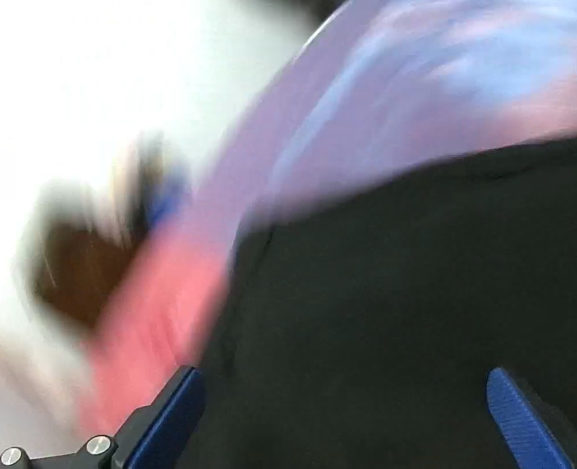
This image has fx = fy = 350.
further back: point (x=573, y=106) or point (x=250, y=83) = point (x=250, y=83)
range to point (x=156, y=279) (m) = 0.31
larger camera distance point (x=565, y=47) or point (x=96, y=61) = point (x=96, y=61)
